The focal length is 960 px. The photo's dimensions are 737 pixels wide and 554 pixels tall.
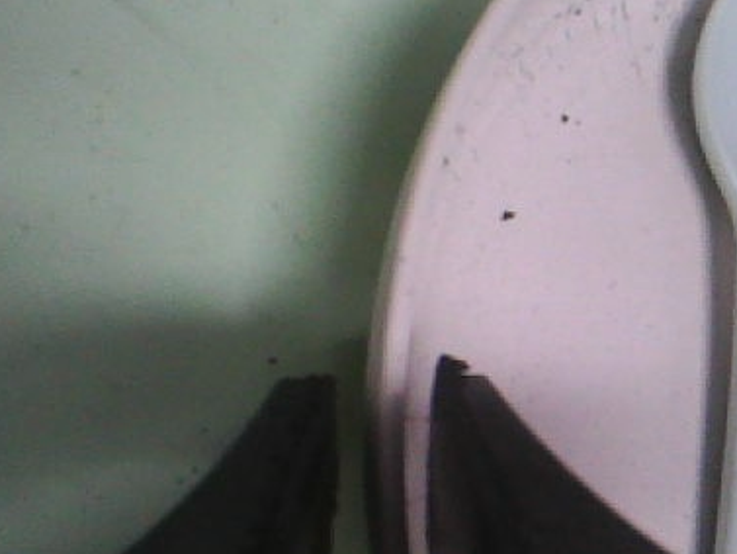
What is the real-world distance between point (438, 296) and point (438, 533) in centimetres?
4.0

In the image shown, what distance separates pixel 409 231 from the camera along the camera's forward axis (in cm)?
12.5

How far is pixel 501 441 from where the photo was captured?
100mm

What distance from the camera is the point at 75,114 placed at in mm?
121

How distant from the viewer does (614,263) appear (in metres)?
0.169

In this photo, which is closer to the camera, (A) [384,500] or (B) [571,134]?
(A) [384,500]

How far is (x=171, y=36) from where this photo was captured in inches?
5.09

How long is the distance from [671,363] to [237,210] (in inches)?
3.42

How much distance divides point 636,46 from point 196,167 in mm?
90

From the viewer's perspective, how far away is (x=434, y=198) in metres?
0.140

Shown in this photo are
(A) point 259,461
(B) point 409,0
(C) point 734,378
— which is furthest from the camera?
(C) point 734,378

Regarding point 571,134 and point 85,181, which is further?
point 571,134

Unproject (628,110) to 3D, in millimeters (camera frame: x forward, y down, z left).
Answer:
(173, -30, -47)

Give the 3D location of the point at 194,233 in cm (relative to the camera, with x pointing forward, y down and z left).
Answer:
(12.9, -0.6, 2.3)

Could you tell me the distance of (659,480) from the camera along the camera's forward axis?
168 mm

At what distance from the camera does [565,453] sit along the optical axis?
157 mm

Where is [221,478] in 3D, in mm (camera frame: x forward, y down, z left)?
(93, 19, 14)

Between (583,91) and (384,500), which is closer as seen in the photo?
(384,500)

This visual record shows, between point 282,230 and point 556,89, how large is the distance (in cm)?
5.7

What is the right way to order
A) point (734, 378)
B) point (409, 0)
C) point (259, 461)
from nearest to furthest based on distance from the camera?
point (259, 461) < point (409, 0) < point (734, 378)

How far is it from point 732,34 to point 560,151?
4.5 centimetres

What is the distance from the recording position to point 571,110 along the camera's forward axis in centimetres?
16.5

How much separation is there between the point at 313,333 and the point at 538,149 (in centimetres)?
5.2
